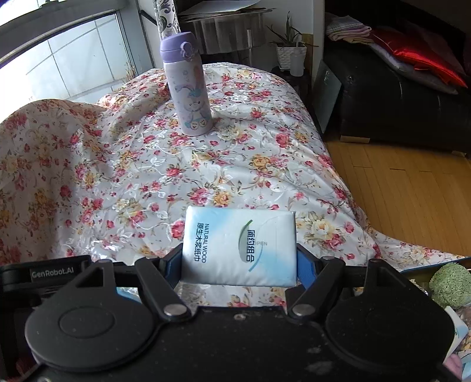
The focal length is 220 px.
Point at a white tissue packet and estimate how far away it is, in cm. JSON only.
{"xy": [229, 247], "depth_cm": 12.3}
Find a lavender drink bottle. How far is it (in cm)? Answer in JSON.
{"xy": [179, 49], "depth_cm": 25.2}
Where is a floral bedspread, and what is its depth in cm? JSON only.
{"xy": [102, 181], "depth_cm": 32.1}
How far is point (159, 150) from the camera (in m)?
0.356
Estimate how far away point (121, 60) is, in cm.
94.6
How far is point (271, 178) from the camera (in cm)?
27.1
